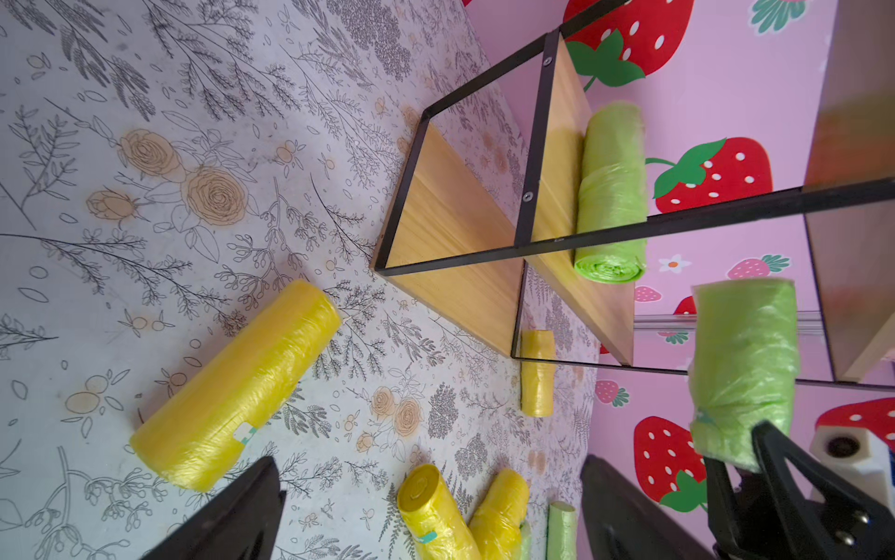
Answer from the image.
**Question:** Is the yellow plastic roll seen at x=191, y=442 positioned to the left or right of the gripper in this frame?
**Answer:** Left, I think.

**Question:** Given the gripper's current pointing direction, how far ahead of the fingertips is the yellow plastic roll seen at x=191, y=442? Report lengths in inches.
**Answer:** About 2.3 in.

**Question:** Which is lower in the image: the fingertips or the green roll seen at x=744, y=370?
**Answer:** In the image, the fingertips appear lower than the green roll seen at x=744, y=370.

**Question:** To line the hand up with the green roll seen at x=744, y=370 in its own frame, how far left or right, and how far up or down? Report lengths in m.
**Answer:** In the tool frame, pointing the fingers straight at the green roll seen at x=744, y=370 calls for a shift of 0.220 m right and 0.060 m down.

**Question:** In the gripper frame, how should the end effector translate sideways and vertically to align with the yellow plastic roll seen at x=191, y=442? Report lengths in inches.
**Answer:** To center the yellow plastic roll seen at x=191, y=442 on the tool axis, the gripper moves 5.4 in left and 2.4 in down.

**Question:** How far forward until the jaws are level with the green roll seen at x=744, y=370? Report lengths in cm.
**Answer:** That'd be 11.2 cm.

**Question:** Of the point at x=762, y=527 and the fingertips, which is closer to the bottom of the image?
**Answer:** The point at x=762, y=527 is closer to the bottom edge than the fingertips.

